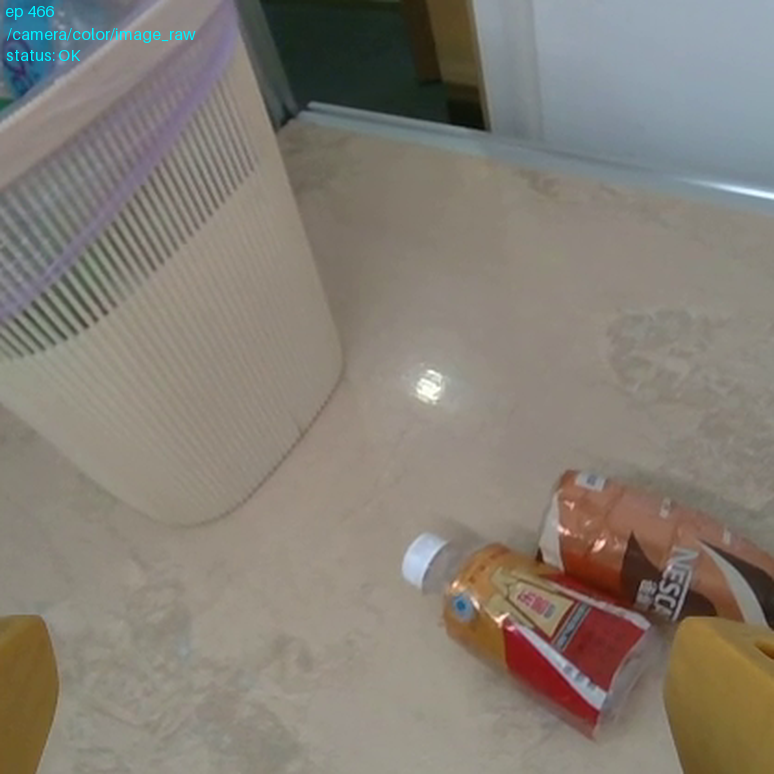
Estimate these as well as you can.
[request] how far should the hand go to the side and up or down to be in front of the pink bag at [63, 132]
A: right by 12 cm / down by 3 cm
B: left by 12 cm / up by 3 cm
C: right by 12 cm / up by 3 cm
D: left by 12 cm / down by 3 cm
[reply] B
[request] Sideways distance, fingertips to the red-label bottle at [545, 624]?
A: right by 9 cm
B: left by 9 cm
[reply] A
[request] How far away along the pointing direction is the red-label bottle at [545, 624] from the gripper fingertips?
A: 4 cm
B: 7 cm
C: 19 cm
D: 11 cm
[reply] C
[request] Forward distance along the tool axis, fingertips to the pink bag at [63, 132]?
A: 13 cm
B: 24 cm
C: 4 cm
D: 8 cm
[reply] B
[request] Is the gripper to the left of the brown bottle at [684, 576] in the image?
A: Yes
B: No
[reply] A
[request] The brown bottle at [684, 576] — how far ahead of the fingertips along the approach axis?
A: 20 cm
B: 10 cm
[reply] A
